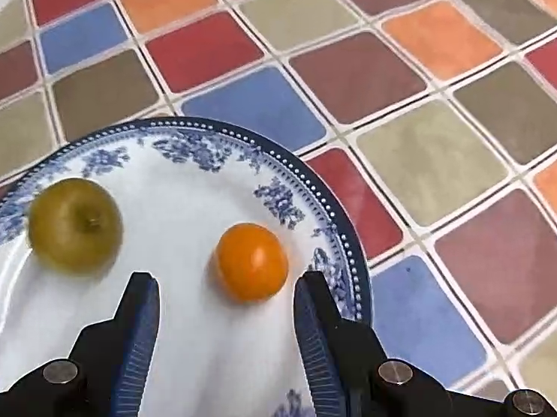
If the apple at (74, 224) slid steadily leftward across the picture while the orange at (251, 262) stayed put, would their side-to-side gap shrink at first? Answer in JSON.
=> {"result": "no"}
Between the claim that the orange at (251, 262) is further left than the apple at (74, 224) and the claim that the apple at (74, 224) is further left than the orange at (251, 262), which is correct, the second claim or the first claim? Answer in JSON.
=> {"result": "the second claim"}
